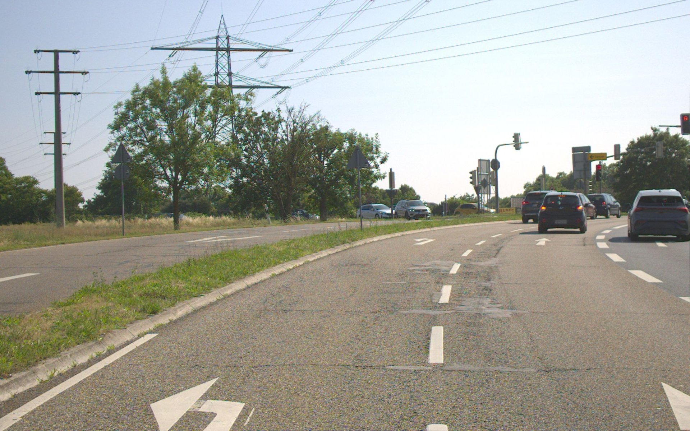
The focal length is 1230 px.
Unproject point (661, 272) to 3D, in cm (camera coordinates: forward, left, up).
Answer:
(2345, -608, -115)

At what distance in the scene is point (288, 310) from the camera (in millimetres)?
15869

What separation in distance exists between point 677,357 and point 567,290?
7435 millimetres

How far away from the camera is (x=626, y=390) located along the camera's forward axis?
31.6 ft

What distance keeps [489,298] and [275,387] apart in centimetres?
838

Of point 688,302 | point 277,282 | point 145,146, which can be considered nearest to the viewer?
point 688,302

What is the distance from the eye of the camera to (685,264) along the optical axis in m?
25.7

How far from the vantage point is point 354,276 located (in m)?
22.2

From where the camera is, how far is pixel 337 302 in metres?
17.0

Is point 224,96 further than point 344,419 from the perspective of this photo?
Yes

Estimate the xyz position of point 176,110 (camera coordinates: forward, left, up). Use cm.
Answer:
(5286, 711, 428)

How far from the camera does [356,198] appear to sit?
71495 mm

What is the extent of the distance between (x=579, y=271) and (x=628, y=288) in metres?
3.84

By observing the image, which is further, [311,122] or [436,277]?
[311,122]

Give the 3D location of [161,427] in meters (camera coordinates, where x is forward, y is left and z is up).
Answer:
(8.07, 1.19, -1.41)

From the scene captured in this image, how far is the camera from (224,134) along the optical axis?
54.9m

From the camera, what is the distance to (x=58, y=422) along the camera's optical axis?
26.9ft

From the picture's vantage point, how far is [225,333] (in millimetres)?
13339

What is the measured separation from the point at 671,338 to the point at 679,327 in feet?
3.66

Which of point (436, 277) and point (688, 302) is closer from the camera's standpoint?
point (688, 302)

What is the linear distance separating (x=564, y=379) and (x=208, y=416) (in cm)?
327

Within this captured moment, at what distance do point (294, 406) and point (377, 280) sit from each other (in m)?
12.4

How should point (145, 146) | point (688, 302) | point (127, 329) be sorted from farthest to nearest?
point (145, 146)
point (688, 302)
point (127, 329)
